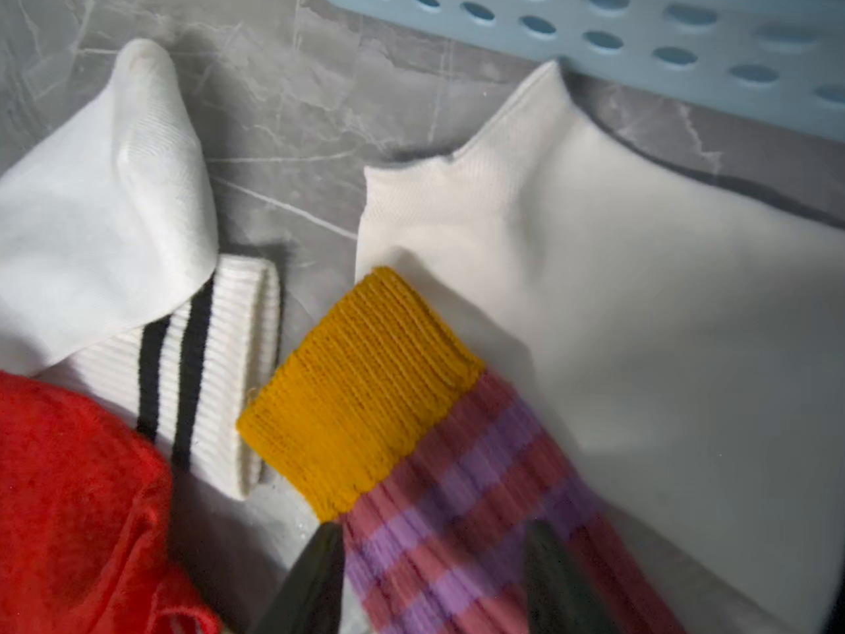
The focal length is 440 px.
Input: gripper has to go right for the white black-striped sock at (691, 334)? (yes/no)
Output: Yes
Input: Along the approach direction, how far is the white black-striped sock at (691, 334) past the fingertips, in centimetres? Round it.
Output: Looks like 3 centimetres.
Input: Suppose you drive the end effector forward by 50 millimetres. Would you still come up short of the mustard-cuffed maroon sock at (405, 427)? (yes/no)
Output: No
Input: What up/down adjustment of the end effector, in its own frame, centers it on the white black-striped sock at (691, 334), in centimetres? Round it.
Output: Move 3 centimetres up.
